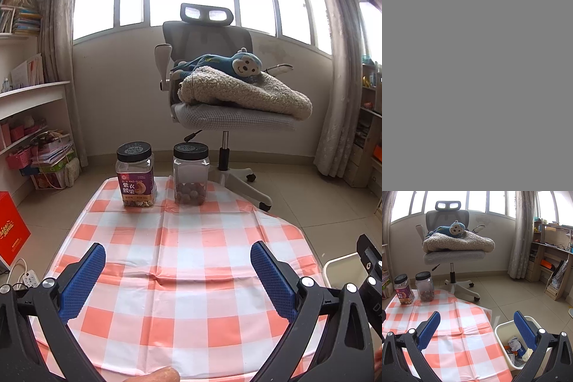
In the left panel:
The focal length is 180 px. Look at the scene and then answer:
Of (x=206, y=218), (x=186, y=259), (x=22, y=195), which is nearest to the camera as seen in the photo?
(x=186, y=259)

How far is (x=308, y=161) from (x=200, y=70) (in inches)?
53.60

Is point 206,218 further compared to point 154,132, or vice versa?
point 154,132

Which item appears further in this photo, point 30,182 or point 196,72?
point 30,182

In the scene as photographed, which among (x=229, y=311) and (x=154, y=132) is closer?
(x=229, y=311)

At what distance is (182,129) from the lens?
126.9 centimetres

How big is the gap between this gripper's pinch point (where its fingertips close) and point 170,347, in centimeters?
22.2

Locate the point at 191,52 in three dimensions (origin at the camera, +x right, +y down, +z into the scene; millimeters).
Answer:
(17, -746, 768)

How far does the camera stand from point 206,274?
1.086 ft

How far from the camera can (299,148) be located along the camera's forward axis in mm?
1352

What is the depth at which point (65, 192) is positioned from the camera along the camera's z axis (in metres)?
1.032

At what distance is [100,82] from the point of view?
1.006 meters

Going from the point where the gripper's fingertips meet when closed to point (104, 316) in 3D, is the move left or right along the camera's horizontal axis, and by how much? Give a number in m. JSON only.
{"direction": "left", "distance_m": 0.141}

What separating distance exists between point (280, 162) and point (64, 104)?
177.4 centimetres

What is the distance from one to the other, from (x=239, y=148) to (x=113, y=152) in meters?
0.989

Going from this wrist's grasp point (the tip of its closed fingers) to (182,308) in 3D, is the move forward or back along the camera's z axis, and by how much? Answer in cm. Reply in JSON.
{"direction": "forward", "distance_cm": 13.9}

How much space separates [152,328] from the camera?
9.12 inches

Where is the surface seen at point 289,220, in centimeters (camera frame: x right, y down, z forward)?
(51.6, 15.3, 83.7)

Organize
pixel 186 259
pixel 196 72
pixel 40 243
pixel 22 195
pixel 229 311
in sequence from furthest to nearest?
pixel 22 195, pixel 40 243, pixel 196 72, pixel 186 259, pixel 229 311

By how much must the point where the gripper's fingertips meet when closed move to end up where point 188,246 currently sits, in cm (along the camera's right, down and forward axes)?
(0.5, 8.5, 26.3)

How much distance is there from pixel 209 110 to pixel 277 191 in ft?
2.569

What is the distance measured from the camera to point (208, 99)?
531 mm

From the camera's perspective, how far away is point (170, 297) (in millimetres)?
286

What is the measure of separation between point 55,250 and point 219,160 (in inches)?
36.13

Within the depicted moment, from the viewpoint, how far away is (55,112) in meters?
0.979

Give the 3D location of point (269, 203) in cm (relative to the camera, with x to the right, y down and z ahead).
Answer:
(39.4, 5.9, 85.3)

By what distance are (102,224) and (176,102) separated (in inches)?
26.00
